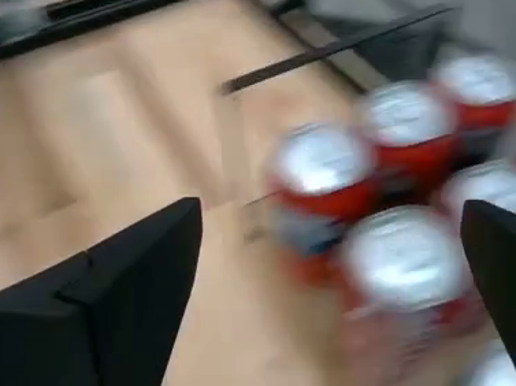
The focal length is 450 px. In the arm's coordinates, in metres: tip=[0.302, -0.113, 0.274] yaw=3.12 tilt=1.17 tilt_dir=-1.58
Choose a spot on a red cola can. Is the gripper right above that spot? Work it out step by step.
Red cola can: pixel (481, 80)
Spot straight below the gripper: below the picture
Error right in the picture ~ 0.115 m
Error up in the picture ~ 0.183 m
Picture right, in the arm's axes = (cos(yaw), sin(yaw)) = (cos(3.12), sin(3.12)) = (-1.000, 0.022)
Picture up, in the arm's axes = (-sin(yaw), cos(yaw)) = (-0.022, -1.000)
Move = error right * picture right + error up * picture up = 0.115 * (-1.000, 0.022) + 0.183 * (-0.022, -1.000) = (-0.119, -0.180) m
Target = tip + move = (0.302, -0.113) + (-0.119, -0.180) = (0.183, -0.293) m
Length of the move = sqrt((-0.119)**2 + (-0.180)**2) = 0.216 m
Lined up (within 0.02 m)? 0.216 >= 0.02, so no
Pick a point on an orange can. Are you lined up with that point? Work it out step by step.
Orange can: pixel (407, 118)
Spot straight below the gripper: below the picture
Error right in the picture ~ 0.059 m
Error up in the picture ~ 0.148 m
Picture right, in the arm's axes = (cos(yaw), sin(yaw)) = (cos(3.12), sin(3.12)) = (-1.000, 0.022)
Picture up, in the arm's axes = (-sin(yaw), cos(yaw)) = (-0.022, -1.000)
Move = error right * picture right + error up * picture up = 0.059 * (-1.000, 0.022) + 0.148 * (-0.022, -1.000) = (-0.062, -0.147) m
Target = tip + move = (0.302, -0.113) + (-0.062, -0.147) = (0.240, -0.260) m
Length of the move = sqrt((-0.062)**2 + (-0.147)**2) = 0.160 m
Lined up (within 0.02 m)? 0.160 >= 0.02, so no
